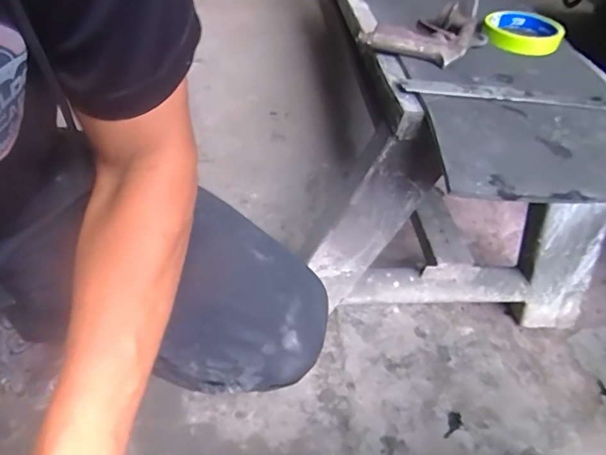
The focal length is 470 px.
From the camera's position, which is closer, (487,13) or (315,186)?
(487,13)

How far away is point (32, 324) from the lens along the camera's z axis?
0.537 metres

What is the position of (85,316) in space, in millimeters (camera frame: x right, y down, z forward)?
(-148, 60, 308)

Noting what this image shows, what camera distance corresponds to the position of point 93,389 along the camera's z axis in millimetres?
299

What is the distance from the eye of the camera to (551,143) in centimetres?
43.4

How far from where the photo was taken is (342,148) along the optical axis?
3.256 ft

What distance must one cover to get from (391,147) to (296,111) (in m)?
0.638

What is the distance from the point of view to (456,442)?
57.7cm

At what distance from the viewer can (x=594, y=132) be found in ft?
1.508

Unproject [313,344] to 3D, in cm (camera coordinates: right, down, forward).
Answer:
(0.8, 9.9, 40.3)

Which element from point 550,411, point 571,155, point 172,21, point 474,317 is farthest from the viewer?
point 474,317

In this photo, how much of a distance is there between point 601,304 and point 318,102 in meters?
0.688

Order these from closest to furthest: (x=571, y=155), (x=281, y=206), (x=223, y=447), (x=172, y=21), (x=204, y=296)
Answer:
(x=172, y=21), (x=204, y=296), (x=571, y=155), (x=223, y=447), (x=281, y=206)

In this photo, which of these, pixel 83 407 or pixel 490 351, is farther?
pixel 490 351

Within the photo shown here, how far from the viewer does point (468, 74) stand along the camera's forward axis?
51.9 centimetres

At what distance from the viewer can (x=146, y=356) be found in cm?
32.6

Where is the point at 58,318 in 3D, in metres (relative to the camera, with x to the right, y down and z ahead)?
(-0.297, 0.111, 0.547)

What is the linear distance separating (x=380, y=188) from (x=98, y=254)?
30.6 cm

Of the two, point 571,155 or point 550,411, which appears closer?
point 571,155

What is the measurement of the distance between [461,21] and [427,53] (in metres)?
0.105

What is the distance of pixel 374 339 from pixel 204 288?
0.362m

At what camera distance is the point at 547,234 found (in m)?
0.585

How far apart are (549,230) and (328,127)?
579 mm
